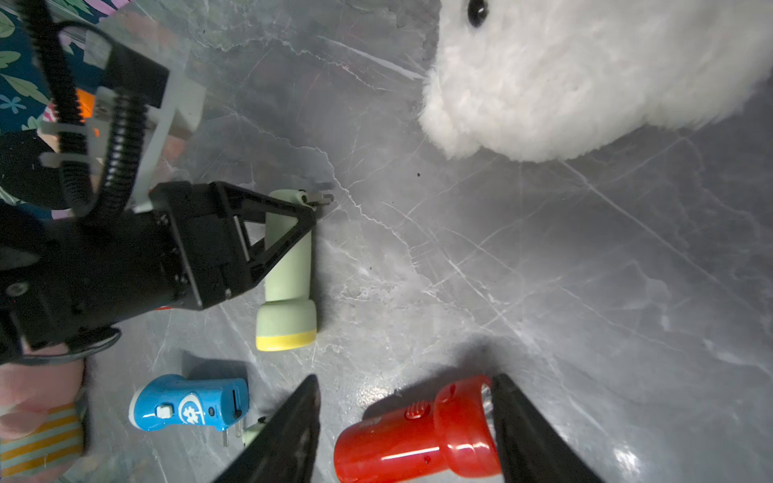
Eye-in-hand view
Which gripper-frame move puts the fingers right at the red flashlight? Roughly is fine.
Right: 1 inch, down: 3 inches and forward: 1 inch
